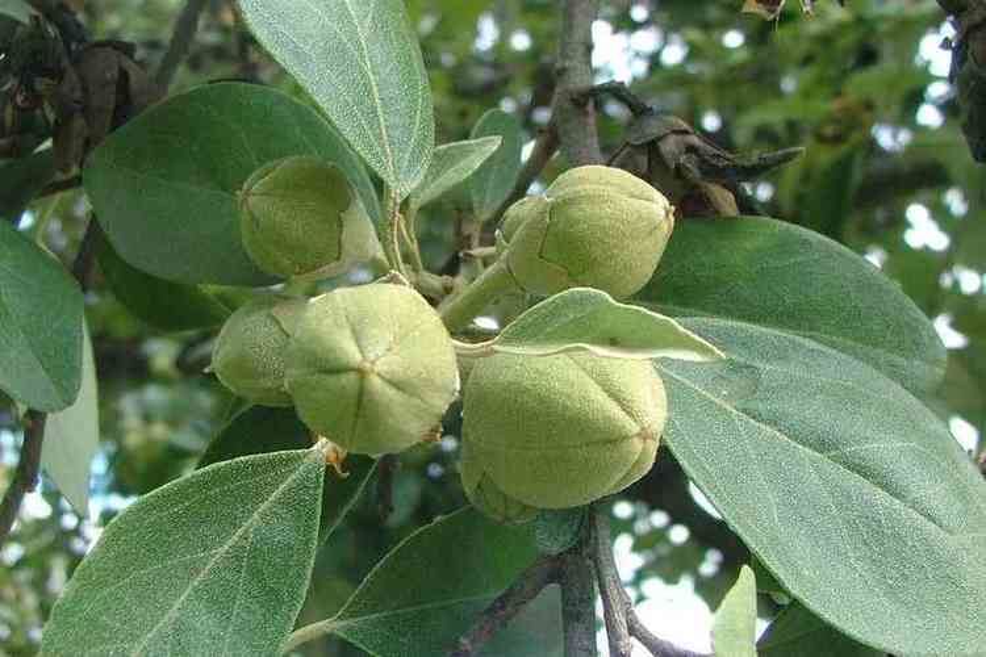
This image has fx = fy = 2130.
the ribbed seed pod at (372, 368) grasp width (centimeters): 2.1
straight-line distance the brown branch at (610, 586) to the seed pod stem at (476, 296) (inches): 1.7
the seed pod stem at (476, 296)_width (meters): 0.004
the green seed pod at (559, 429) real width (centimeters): 2.5
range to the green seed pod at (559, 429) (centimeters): 25.6
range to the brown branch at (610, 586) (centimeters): 28.8
